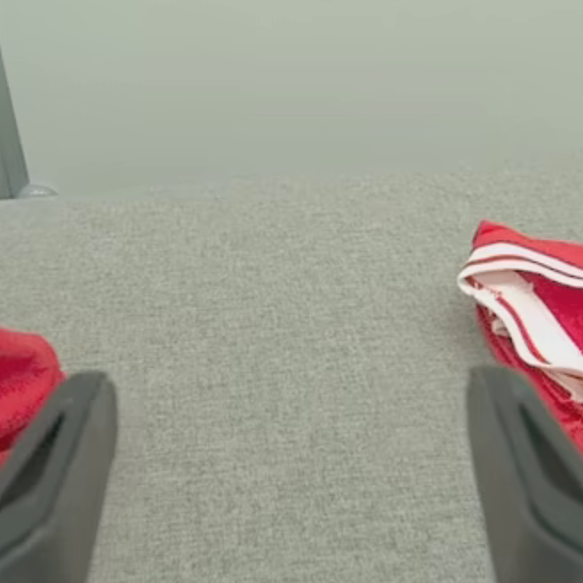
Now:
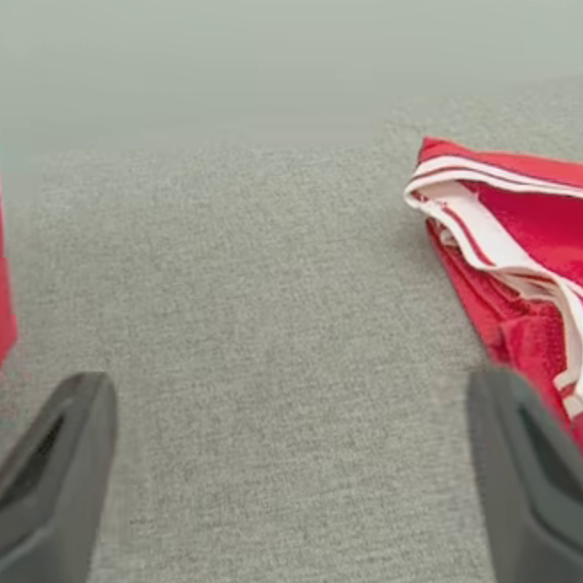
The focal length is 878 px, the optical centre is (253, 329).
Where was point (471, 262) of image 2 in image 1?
[524, 356]
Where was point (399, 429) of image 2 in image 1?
[442, 532]
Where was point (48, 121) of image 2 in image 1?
[94, 150]
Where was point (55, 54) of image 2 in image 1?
[107, 84]
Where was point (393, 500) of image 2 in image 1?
out of view
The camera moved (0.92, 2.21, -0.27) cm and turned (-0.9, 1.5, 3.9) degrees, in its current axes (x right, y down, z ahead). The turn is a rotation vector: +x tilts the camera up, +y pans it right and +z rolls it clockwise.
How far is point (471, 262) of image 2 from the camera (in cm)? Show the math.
Same point in image 1: (524, 356)
Lens distortion: small
Without the rotation = (524, 356) rotated by (0.9, -1.5, -3.9) degrees = (500, 324)
Disparity in y = 324 - 262 = 62 px
Pixels from centre = 324 - 329 = -5 px
Depth = (focal length * move down - pixels from centre * move ahead) / disparity = (878 * 2.21 - (-5) * (-0.27)) / 62 = (1940.38 - 1.35) / 62 = 1939.03 / 62 = 31.3 cm
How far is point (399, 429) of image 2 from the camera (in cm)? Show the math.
Same point in image 1: (442, 532)
Lens distortion: small
Without the rotation = (442, 532) rotated by (0.9, -1.5, -3.9) degrees = (430, 504)
Disparity in y = 504 - 429 = 75 px
Pixels from centre = 504 - 329 = 175 px
Depth = (focal length * move down - pixels from centre * move ahead) / disparity = (878 * 2.21 - 175 * (-0.27)) / 75 = (1940.38 - (-47.25)) / 75 = 1987.63 / 75 = 26.5 cm
